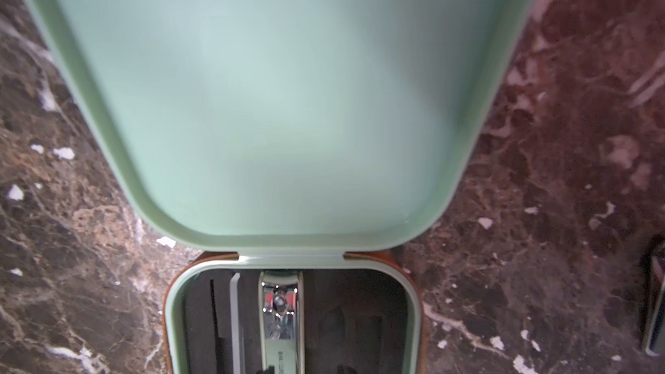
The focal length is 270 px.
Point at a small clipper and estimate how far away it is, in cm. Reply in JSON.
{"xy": [279, 283], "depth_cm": 11.4}
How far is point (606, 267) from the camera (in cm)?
12.8
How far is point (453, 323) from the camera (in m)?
0.14
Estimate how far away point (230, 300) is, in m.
0.12
